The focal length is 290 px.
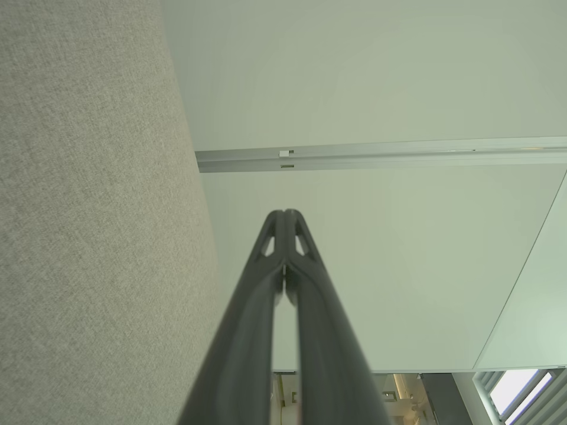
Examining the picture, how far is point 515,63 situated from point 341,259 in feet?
2.174

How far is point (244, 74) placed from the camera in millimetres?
634

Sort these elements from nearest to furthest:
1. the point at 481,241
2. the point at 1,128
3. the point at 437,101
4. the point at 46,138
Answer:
the point at 1,128, the point at 46,138, the point at 437,101, the point at 481,241

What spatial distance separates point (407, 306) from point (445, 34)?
85.0cm

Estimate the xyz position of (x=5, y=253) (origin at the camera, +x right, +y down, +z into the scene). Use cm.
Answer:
(-14.0, 2.1, 13.6)

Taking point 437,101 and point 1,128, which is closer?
point 1,128

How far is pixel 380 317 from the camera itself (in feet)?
3.530

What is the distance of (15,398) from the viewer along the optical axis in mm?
141

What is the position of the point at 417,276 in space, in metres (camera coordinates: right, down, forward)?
(0.450, 0.211, 0.969)

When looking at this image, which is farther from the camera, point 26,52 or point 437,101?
point 437,101

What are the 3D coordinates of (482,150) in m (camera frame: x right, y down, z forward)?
(0.509, -0.160, 0.725)

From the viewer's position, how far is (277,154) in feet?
2.427

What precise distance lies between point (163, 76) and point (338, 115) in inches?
18.16

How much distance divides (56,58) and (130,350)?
8.76 inches

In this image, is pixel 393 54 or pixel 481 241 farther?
pixel 481 241

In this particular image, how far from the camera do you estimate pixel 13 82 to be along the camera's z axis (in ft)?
0.452

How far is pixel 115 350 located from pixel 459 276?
1041mm

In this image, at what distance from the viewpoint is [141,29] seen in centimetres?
26.3

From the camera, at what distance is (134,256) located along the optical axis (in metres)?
0.245

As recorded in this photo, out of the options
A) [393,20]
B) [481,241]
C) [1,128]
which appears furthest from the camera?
[481,241]

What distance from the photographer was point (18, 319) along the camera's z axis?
0.471ft

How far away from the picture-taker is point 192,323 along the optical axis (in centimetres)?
37.1

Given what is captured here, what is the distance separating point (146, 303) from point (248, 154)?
53.6 centimetres
